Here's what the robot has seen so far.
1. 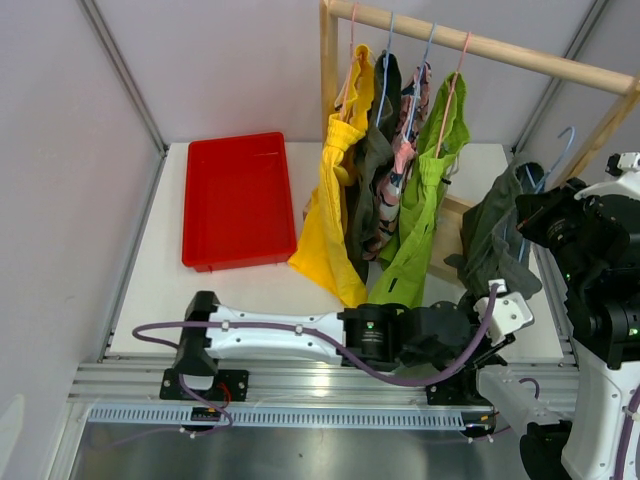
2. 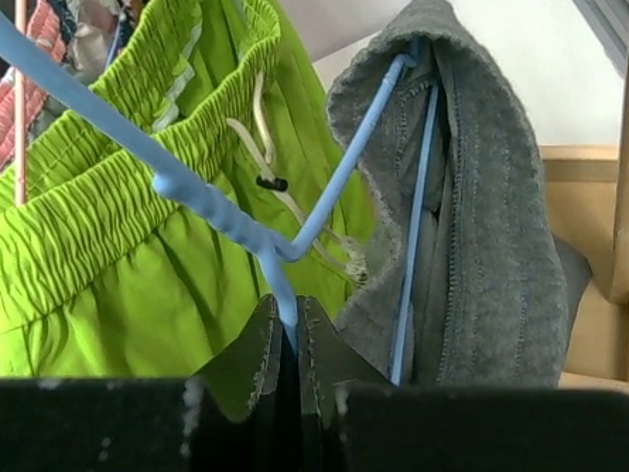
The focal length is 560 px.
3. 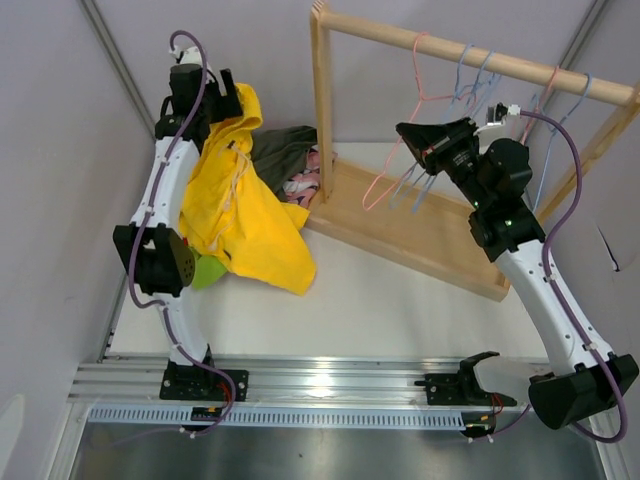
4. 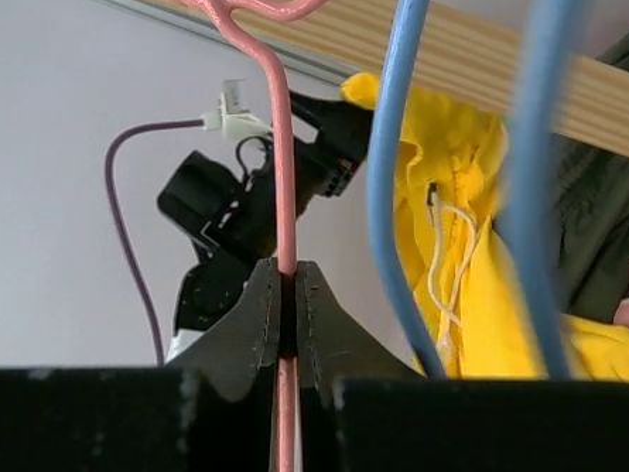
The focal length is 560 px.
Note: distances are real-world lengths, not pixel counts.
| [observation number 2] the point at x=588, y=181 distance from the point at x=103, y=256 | 51 centimetres |
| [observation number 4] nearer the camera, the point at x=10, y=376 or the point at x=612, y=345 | The point at x=10, y=376 |
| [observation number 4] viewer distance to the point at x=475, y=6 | 65 centimetres |
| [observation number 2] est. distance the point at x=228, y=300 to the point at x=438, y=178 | 17 centimetres |
